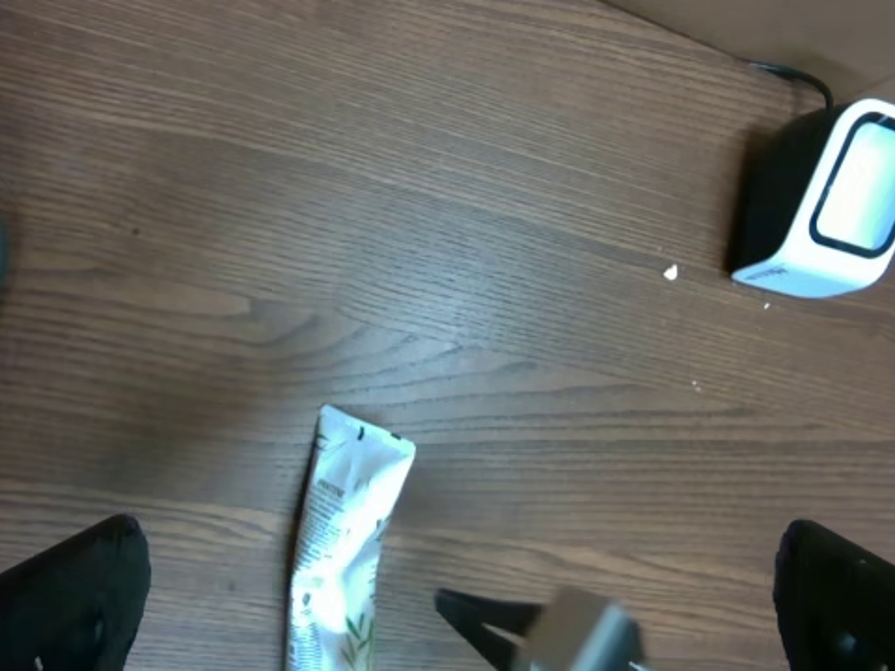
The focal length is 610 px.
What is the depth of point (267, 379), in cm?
36.2
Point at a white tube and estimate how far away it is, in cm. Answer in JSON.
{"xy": [362, 455], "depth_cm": 33.7}
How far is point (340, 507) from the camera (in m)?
0.330
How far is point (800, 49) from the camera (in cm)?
42.8
